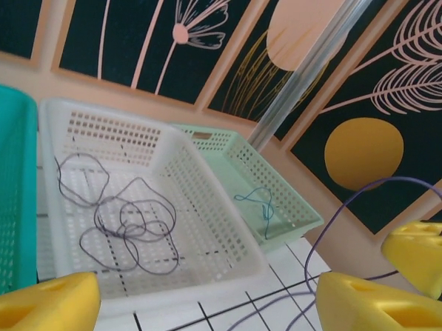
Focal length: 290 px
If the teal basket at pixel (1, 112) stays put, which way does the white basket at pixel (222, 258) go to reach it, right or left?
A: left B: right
A
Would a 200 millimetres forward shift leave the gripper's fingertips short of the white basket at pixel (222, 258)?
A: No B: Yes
B
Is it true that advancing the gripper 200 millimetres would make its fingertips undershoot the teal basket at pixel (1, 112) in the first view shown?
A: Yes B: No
A
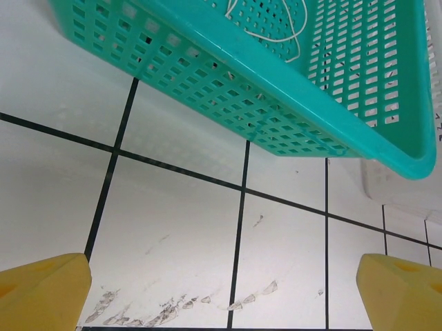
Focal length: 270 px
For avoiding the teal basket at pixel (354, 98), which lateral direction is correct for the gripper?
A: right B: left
B
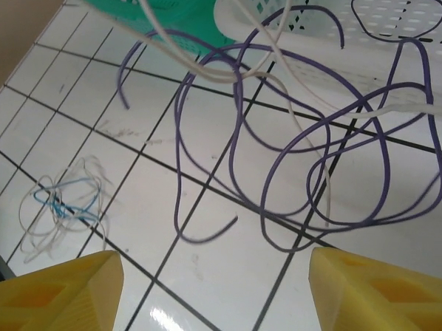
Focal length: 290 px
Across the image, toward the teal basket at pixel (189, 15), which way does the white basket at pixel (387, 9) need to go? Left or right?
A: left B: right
A
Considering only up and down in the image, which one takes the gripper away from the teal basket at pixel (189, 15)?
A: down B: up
A
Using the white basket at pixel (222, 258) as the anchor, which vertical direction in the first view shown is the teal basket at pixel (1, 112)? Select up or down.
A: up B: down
A
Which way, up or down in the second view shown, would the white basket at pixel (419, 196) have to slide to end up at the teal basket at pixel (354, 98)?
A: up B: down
A
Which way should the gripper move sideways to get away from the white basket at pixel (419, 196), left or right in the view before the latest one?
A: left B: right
A
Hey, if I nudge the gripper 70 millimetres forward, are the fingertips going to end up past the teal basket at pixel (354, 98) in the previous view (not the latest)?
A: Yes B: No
B
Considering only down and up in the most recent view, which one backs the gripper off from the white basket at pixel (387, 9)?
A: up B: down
B
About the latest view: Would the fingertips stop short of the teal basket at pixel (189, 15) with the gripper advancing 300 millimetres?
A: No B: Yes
A
